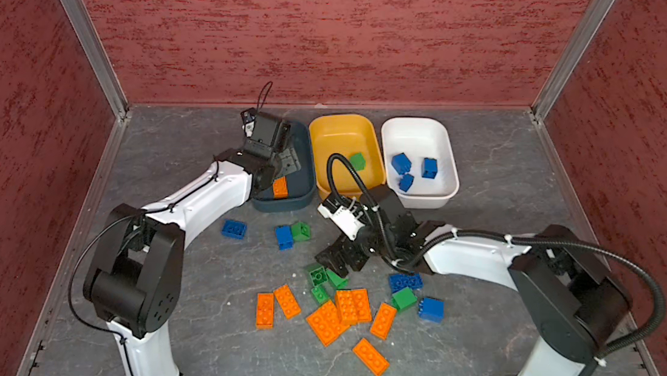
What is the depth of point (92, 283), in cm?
50.7
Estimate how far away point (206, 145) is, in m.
1.163
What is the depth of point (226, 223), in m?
0.987
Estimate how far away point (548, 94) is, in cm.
120.8
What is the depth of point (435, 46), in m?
1.104
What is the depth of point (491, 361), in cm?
82.9
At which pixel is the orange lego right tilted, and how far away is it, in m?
(383, 320), 0.866 m
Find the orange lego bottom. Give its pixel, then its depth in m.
(374, 361), 0.818 m
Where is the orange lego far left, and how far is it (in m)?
(264, 315), 0.865 m
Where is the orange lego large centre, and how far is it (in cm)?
(327, 323), 86.3 cm
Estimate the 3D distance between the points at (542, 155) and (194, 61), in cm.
94.1
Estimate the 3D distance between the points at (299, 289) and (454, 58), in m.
0.691
